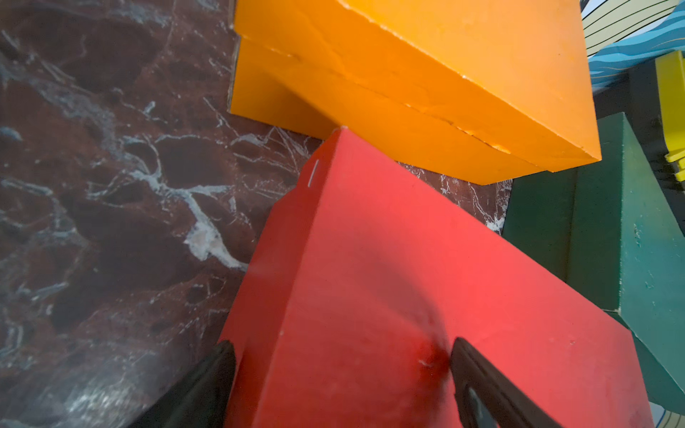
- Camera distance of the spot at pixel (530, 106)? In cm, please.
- About 17.5 cm.
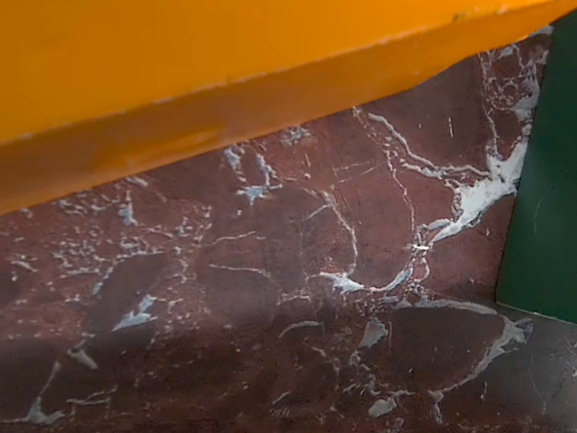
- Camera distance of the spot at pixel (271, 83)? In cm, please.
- About 10.6 cm.
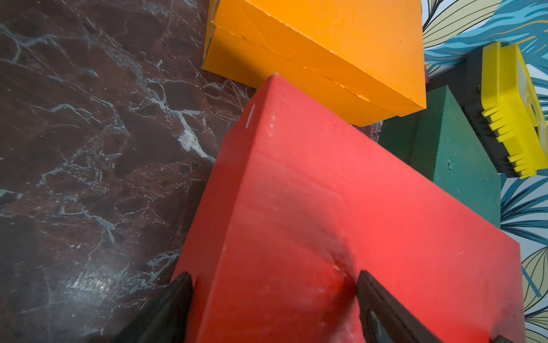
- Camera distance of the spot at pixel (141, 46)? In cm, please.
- About 22.6 cm.
